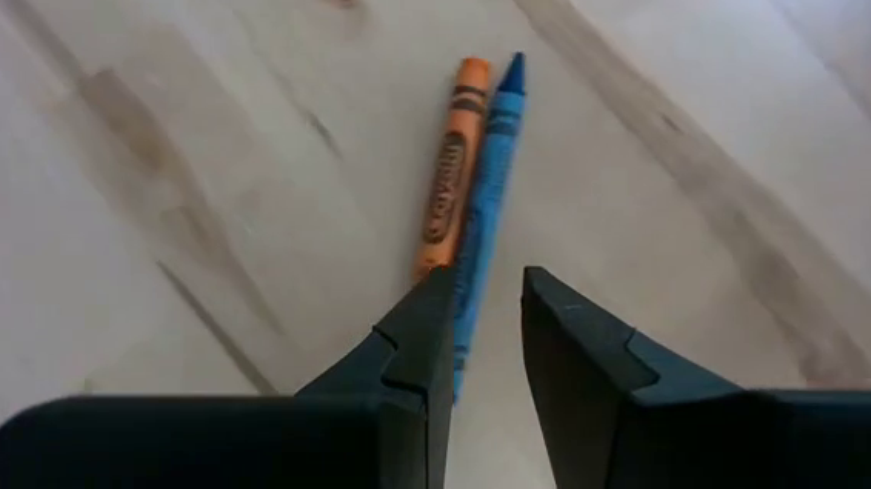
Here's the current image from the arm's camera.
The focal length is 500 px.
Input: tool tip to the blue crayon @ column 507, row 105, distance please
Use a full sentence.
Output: The straight-line distance between the gripper tips and the blue crayon @ column 507, row 105 is 5.0 cm.
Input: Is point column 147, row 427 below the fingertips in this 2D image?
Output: Yes.
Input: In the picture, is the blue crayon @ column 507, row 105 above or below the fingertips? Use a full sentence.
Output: The blue crayon @ column 507, row 105 appears above the fingertips in the picture.
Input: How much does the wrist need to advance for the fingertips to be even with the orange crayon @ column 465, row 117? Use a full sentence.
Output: Only counting the approach direction, the orange crayon @ column 465, row 117 is forward of the fingertip plane by 3.4 cm.
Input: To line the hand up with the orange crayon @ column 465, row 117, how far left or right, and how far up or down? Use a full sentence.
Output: The lateral and vertical move bringing the gripper in line with the orange crayon @ column 465, row 117 is 0.6 cm left and 3.3 cm up.
